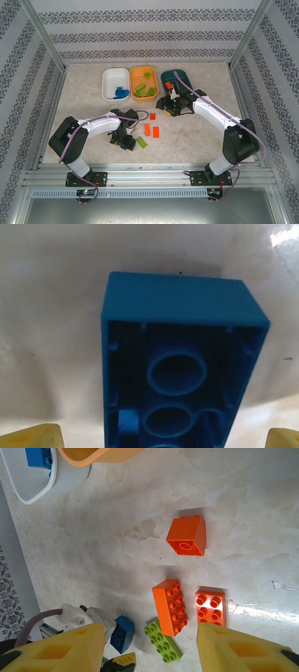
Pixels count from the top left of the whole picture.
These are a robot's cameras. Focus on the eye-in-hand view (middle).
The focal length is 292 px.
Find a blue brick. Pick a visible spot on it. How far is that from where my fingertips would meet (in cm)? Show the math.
Where the fingertips would meet: at (164, 440), depth: about 9.4 cm
Blue brick: at (179, 398), depth: about 6.9 cm
Ahead = object depth - fingertip depth = 6.9 - 9.4 = -2.5 cm
Right of the fingertips: about 0.3 cm
Down from the fingertips: about -1.9 cm
Total distance = sqrt(ahead^2 + right^2 + down^2) = sqrt((-2.5)^2 + 0.3^2 + (-1.9)^2) = 3.2 cm
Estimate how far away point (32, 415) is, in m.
0.098
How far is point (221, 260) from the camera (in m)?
0.071
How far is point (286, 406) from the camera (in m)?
0.105
